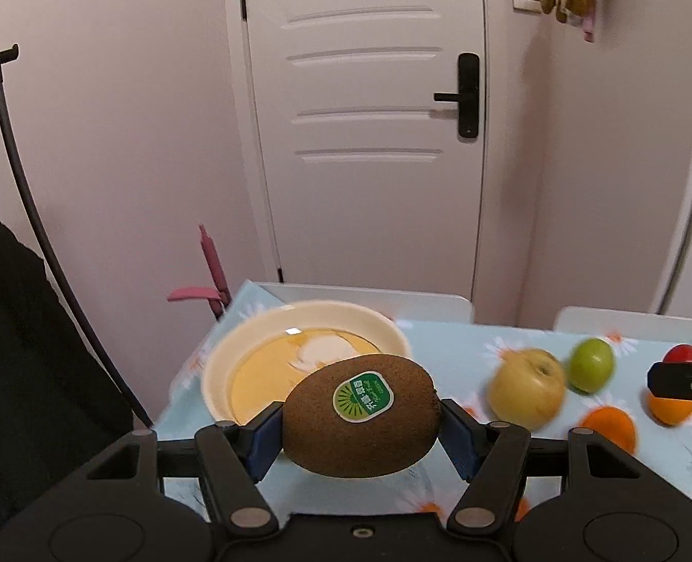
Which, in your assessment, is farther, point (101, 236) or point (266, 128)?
point (266, 128)

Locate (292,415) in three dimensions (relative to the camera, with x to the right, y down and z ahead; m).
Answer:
(-0.019, 0.047, 0.129)

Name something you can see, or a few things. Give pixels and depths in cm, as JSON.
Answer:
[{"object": "brown kiwi", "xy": [360, 421], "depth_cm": 12.0}, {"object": "cream bowl", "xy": [245, 346], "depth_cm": 39.7}, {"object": "black lever handle", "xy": [463, 96], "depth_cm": 101.6}, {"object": "table", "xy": [448, 335], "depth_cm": 41.0}]

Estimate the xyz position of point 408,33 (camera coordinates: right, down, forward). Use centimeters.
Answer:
(17.8, -76.1, 96.9)

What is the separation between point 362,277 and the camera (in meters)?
1.46

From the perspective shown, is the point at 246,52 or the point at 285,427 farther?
the point at 246,52

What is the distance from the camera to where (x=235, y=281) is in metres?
1.32

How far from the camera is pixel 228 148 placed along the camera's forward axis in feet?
3.91

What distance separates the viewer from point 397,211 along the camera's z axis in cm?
128.5

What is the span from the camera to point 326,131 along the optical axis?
1.20m

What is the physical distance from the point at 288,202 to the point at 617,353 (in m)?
1.20

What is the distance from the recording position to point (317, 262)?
147.2cm

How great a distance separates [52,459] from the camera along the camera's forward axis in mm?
375

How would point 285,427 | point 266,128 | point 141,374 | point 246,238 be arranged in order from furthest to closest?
point 246,238 → point 266,128 → point 141,374 → point 285,427

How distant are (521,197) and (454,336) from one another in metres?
0.93

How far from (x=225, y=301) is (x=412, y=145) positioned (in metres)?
0.82

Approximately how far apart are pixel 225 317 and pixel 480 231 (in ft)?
3.46

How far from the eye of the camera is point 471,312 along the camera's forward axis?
16.26 inches
